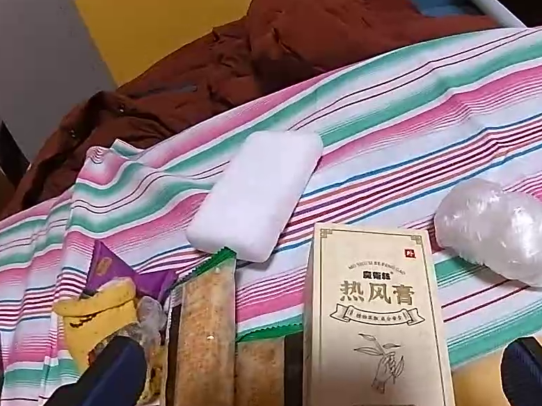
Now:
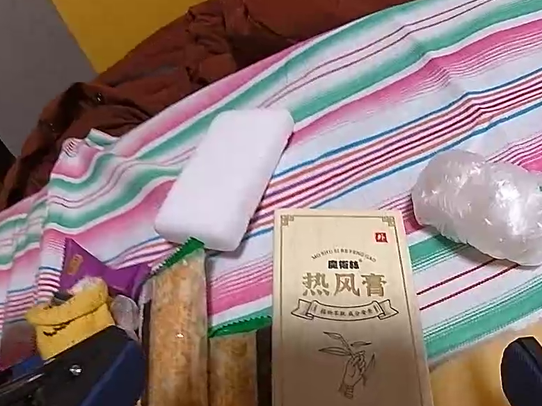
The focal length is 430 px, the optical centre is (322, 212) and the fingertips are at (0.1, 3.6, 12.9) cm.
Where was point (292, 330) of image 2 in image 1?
[330, 331]
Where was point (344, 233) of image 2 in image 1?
[377, 248]
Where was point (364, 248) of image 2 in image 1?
[394, 262]
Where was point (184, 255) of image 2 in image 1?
[216, 263]
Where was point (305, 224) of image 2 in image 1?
[341, 237]
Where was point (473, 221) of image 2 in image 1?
[490, 244]
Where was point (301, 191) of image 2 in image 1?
[330, 211]
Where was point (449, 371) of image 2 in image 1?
[467, 377]
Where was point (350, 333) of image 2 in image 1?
[382, 335]
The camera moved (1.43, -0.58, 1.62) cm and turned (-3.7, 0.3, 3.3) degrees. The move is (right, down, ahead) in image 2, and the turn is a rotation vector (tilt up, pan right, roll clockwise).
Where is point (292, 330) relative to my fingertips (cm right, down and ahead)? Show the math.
Same point in image 1: (330, 331)
Lens distortion: small
With the camera's turn undone = (330, 331) rotated by (3.7, -0.3, -3.3) degrees = (334, 301)
Disparity in x = 334 − 292 = 42 px
Pixels from centre = 334 − 322 = 12 px
Depth = (focal length × move right − pixels from centre × move ahead) ÷ disparity = (430 × 1.43 − 12 × 1.62) ÷ 42 = (614.9 − 19.44) ÷ 42 = 595.46 ÷ 42 = 14.2 cm
Right of the camera = (x − centre x) × depth ÷ focal length = (292 − 322) × 14.2 ÷ 430 = -1.0 cm
Down from the camera = (y − centre y) × depth ÷ focal length = (330 − 212) × 14.2 ÷ 430 = 3.9 cm
Offset = (right, down, depth) − fingertips = (-1.0, 3.9, 14.2) − (0.1, 3.6, 12.9) = (-1.1, 0.3, 1.3) cm
If I closed now, would that point be between the fingertips? maybe
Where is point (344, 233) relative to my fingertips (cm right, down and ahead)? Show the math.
Same point in image 1: (377, 248)
Lens distortion: small
With the camera's turn undone = (377, 248) rotated by (3.7, -0.3, -3.3) degrees = (376, 217)
Disparity in x = 376 − 344 = 32 px
Pixels from centre = 376 − 322 = 54 px
Depth = (focal length × move right − pixels from centre × move ahead) ÷ disparity = (430 × 1.43 − 54 × 1.62) ÷ 32 = (614.9 − 87.48) ÷ 32 = 527.42 ÷ 32 = 16.5 cm
Right of the camera = (x − centre x) × depth ÷ focal length = (344 − 322) × 16.5 ÷ 430 = 0.8 cm
Down from the camera = (y − centre y) × depth ÷ focal length = (233 − 212) × 16.5 ÷ 430 = 0.8 cm
Offset = (right, down, depth) − fingertips = (0.8, 0.8, 16.5) − (0.1, 3.6, 12.9) = (0.7, -2.8, 3.6) cm
If I closed now, would that point be between the fingertips? no
